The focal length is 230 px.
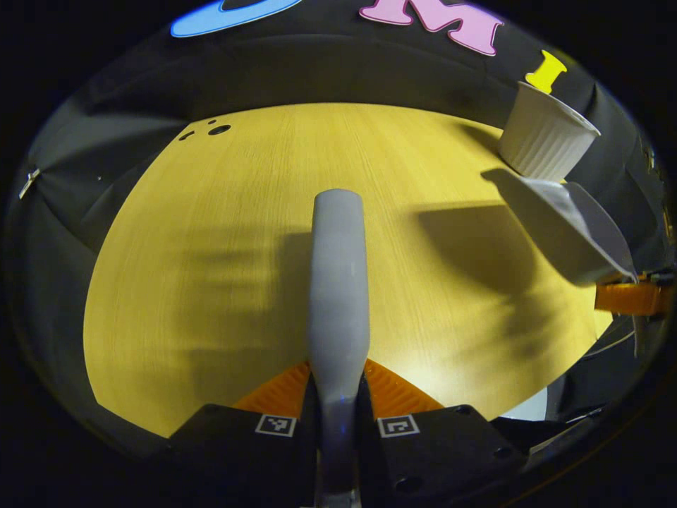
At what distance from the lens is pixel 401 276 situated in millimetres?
218

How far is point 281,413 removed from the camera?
0.238ft

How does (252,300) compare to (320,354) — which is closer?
(320,354)

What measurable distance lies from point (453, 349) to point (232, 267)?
0.241m

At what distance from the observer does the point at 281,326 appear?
0.187 meters

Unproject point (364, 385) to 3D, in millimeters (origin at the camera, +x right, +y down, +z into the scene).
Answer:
(14, 79, 100)

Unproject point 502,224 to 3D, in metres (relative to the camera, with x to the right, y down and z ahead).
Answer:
(0.242, -0.052, 0.268)

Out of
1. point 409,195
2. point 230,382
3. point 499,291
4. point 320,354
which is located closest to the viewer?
point 320,354

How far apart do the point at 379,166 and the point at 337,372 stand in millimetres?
315

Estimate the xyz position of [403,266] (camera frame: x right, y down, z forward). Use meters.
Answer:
(0.066, 0.014, 0.225)

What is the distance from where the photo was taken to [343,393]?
9.5 centimetres

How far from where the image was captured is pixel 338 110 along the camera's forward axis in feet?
1.486

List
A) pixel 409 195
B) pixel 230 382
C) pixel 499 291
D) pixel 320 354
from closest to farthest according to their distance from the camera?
pixel 320 354
pixel 230 382
pixel 499 291
pixel 409 195

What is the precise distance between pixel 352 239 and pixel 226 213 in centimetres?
19.8

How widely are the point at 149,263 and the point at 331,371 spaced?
0.879 feet

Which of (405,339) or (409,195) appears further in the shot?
(409,195)

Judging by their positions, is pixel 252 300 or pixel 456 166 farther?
pixel 456 166

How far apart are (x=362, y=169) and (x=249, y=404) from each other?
32.9cm

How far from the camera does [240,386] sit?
15.2cm

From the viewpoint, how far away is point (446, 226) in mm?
256

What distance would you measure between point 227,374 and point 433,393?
0.186 m

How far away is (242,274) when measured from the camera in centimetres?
21.3

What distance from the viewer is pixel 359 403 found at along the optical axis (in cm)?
8.7
